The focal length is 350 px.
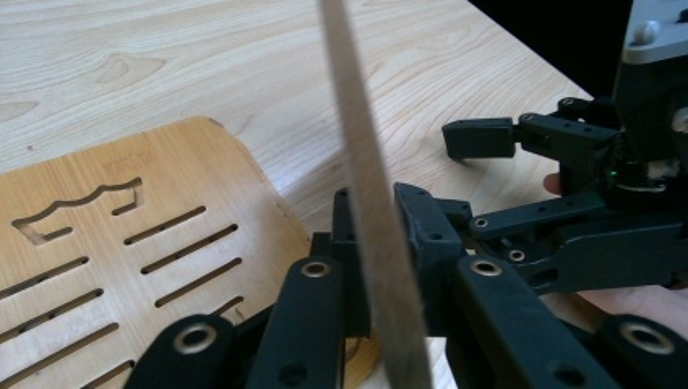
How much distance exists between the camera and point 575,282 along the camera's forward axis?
0.433 ft

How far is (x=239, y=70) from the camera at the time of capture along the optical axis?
0.219 meters

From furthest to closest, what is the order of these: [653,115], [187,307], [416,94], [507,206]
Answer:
[416,94], [507,206], [187,307], [653,115]

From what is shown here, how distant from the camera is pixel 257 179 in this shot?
0.173 metres

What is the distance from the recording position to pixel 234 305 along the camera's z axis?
141 millimetres

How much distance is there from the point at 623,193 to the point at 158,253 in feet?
0.595

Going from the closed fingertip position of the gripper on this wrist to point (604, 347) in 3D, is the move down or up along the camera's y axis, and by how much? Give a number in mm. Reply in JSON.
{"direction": "down", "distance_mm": 17}

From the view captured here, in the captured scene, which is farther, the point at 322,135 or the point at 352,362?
the point at 322,135

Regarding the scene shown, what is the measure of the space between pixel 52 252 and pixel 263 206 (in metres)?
0.082

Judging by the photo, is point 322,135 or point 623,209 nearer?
point 623,209

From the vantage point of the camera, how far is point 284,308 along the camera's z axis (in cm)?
6.2

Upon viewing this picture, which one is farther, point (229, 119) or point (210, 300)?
point (229, 119)

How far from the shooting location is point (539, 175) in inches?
9.49

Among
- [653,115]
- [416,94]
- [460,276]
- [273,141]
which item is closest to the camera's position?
[460,276]

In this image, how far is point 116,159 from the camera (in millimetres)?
160

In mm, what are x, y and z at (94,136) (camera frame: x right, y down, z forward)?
(-122, -28, 171)

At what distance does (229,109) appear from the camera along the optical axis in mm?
201

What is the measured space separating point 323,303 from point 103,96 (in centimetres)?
18.7

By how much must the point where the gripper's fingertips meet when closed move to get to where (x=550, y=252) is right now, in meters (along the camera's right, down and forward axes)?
(0.066, 0.013, 0.015)

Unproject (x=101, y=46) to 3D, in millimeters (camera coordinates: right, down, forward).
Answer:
(-140, -86, 201)

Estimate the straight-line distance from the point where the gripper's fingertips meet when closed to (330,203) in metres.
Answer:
0.075

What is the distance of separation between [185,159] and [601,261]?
0.179 metres

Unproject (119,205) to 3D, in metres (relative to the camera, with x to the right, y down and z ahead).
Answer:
(-0.096, 0.004, 0.150)

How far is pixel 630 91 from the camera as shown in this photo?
0.111m

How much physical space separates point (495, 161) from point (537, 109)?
0.082 metres

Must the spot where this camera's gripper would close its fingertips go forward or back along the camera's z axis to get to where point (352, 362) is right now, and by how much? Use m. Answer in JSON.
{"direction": "forward", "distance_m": 0.026}

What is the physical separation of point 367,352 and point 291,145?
0.116 metres
